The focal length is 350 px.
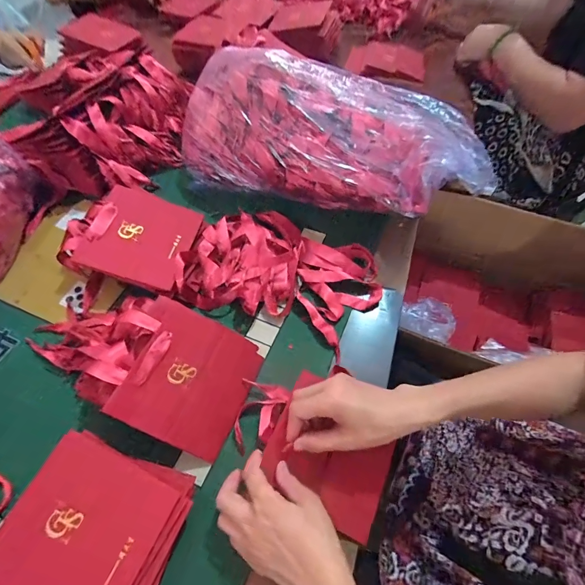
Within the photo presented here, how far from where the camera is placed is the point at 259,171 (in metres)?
0.536

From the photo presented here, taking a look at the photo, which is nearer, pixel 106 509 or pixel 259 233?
pixel 106 509

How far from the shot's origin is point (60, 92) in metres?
0.668

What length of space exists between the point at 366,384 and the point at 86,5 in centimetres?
134.5

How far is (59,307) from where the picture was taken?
1.675 feet

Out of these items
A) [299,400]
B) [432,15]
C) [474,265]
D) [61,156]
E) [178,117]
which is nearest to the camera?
[299,400]

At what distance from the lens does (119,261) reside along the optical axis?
48.2cm

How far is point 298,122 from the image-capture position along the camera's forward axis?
0.482 meters

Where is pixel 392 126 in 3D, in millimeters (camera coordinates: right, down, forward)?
(141, -235, 489)

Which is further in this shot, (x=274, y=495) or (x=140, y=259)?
(x=140, y=259)

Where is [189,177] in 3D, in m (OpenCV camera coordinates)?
(-0.179, -0.200, 0.601)

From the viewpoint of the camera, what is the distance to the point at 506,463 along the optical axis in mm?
436

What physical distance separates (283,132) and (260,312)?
25.9 cm

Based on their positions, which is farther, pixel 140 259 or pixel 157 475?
pixel 140 259

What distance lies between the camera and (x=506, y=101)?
31.28 inches

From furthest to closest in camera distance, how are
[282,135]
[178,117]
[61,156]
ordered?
[178,117]
[61,156]
[282,135]

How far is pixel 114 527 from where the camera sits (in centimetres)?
33.5

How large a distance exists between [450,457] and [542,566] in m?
0.144

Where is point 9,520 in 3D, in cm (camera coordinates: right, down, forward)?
(-27.4, 22.1, 33.6)

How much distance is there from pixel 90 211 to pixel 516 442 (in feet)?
2.226

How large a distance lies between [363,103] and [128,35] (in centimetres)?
74.5

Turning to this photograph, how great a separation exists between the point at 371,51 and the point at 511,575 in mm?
992

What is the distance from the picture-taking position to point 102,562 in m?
0.322
